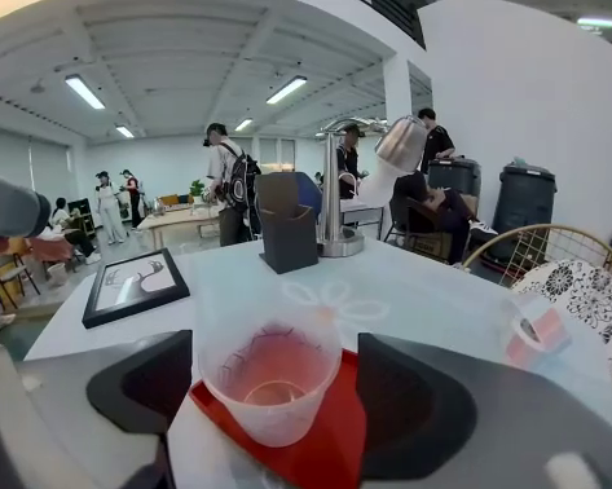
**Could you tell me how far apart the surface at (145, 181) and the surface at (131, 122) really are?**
1.61 meters

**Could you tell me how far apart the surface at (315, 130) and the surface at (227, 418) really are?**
5.77 meters

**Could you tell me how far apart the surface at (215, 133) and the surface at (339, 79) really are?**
2.78 meters

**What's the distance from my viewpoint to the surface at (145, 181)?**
4.00 meters

